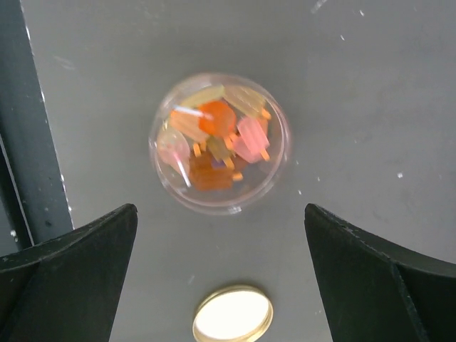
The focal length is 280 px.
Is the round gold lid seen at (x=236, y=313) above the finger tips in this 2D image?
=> No
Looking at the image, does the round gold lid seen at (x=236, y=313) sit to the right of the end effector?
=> Yes
